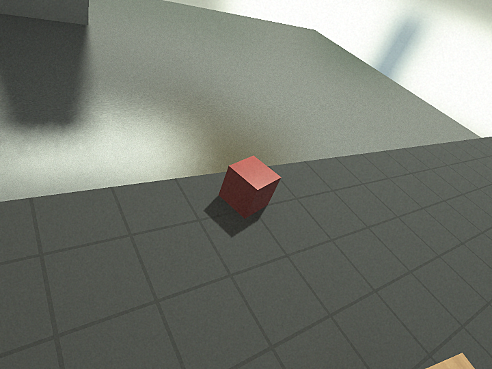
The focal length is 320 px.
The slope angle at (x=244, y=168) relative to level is 0 deg.
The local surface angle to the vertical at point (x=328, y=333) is 90 deg.
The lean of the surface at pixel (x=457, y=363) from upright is 90 deg.
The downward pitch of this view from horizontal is 37 deg.
